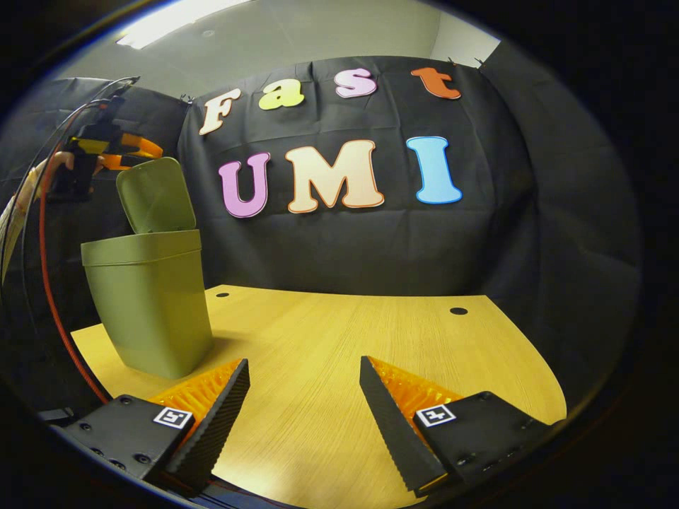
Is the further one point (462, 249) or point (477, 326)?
point (462, 249)

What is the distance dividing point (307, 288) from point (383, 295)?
0.304 meters

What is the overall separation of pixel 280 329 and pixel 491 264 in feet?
2.413

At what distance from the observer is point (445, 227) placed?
736mm

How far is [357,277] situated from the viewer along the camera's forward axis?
84.8cm

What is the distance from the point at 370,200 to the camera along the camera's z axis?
2.636 ft

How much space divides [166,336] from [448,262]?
81.7cm

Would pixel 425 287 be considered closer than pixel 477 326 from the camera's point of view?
No

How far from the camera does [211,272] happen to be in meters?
1.074

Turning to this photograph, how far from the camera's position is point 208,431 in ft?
0.161

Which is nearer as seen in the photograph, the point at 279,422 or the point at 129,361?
the point at 279,422

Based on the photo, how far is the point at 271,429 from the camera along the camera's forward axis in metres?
0.203

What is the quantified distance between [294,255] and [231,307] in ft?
1.125

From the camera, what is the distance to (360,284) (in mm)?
847

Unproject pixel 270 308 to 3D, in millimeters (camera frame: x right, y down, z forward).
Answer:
(-217, 194, 698)

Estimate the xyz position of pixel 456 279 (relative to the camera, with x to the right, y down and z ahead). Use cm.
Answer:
(41.8, 8.7, 74.4)

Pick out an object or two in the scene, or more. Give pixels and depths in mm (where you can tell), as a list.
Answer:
- red cable (49,297)
- wooden tabletop (362,340): 474 mm
- green garbage bin (150,304): 253 mm

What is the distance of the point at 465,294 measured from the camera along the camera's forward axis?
2.429 ft
